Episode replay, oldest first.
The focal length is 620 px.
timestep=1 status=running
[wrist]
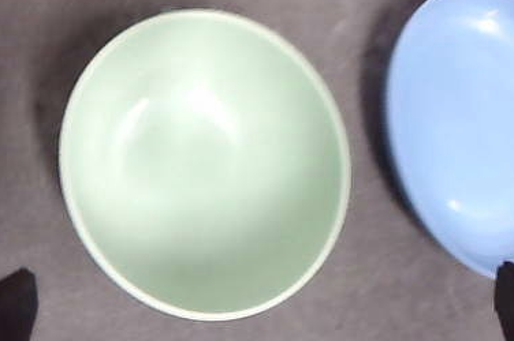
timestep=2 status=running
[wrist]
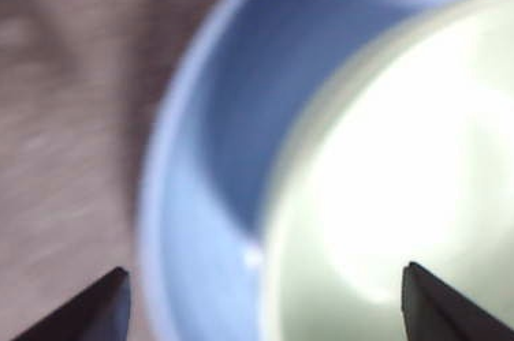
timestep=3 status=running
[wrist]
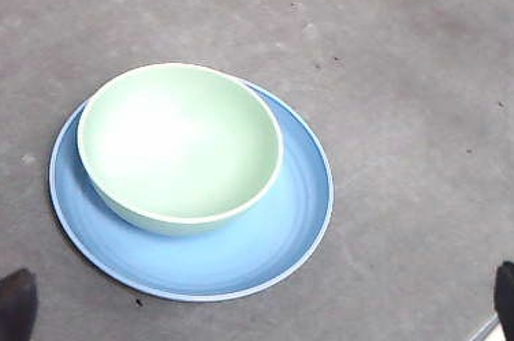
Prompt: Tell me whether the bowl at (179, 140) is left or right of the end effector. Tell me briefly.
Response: Left, judging by the image.

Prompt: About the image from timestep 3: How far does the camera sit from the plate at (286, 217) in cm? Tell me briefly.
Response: About 45.9cm.

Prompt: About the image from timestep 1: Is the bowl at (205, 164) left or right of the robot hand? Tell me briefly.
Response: My answer: left.

